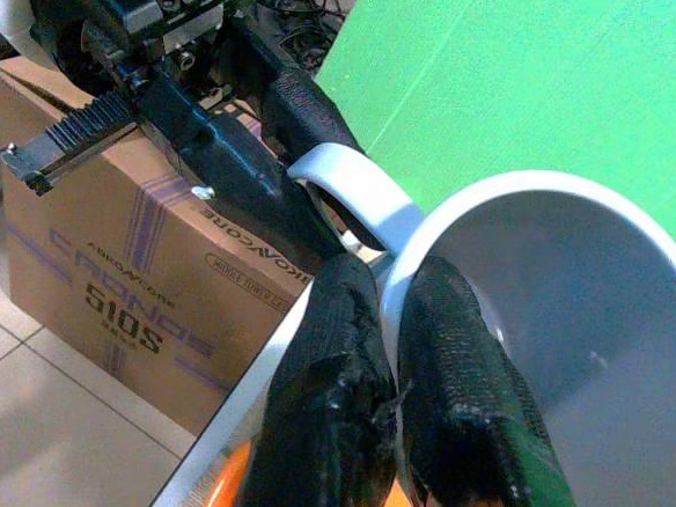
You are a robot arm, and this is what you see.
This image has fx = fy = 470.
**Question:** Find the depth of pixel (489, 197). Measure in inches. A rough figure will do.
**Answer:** 3 in

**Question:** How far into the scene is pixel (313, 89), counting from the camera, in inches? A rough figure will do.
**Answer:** 5 in

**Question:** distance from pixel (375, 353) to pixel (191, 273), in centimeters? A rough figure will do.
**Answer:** 54 cm

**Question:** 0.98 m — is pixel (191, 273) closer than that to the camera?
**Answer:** yes

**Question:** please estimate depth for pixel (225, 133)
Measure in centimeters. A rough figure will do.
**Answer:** 12 cm

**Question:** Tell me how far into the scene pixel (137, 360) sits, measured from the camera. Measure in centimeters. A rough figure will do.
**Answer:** 77 cm

